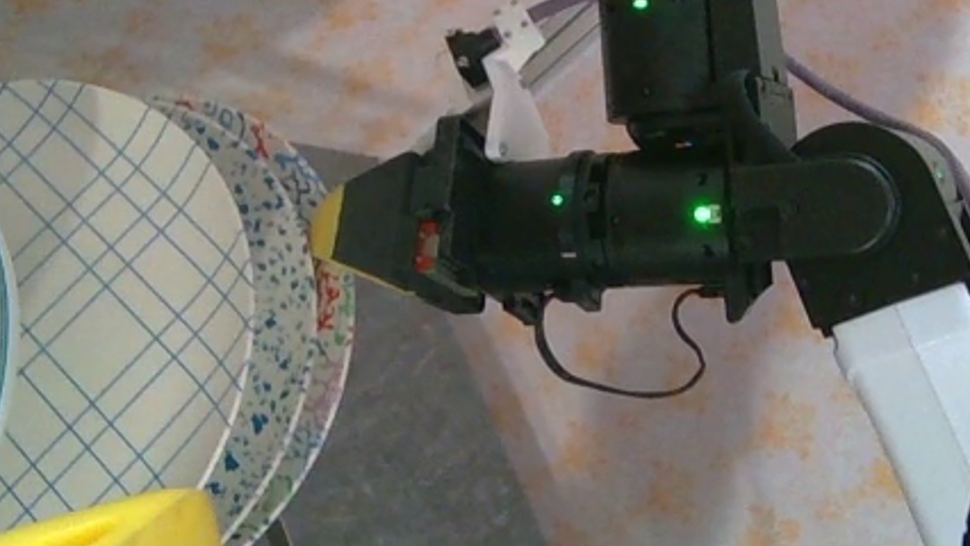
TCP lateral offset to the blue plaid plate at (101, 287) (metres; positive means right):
-0.214
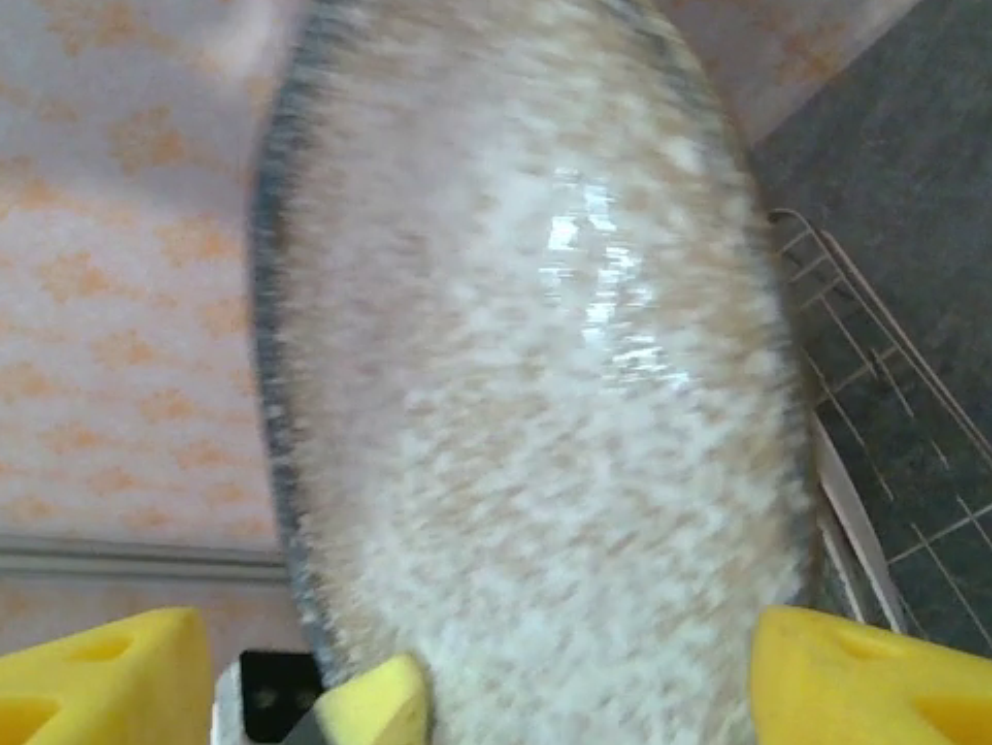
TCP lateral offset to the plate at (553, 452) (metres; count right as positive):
+0.018
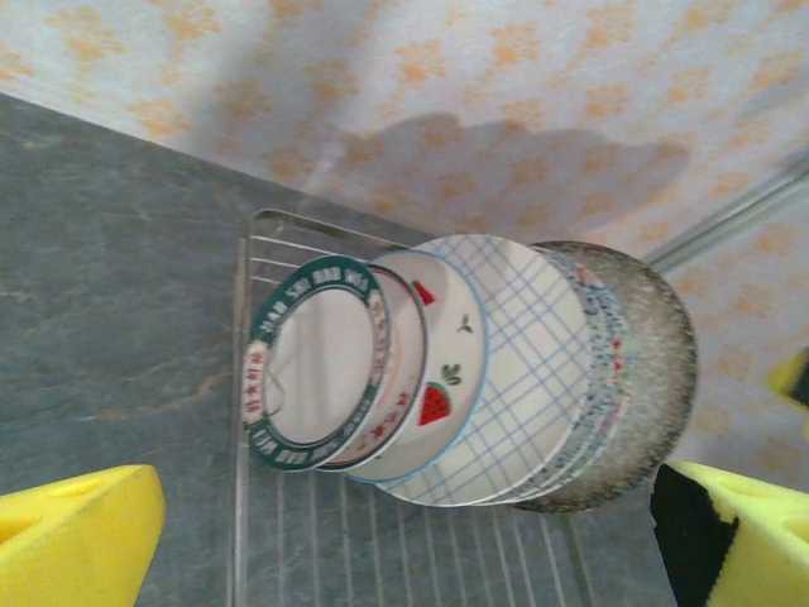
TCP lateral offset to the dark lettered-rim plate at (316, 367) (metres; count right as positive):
-0.073
